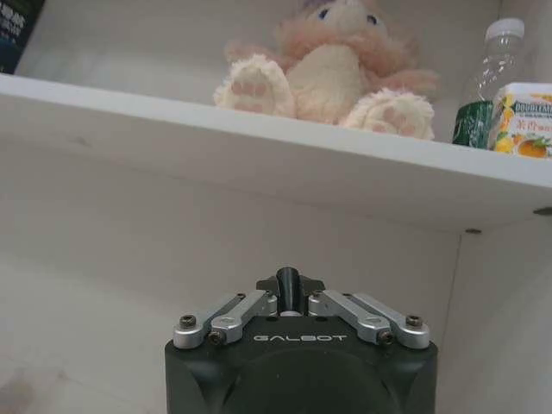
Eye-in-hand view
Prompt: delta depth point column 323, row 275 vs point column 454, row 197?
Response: 7.2 inches

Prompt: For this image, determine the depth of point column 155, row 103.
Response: 10.4 inches

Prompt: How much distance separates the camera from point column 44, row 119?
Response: 14.0 inches

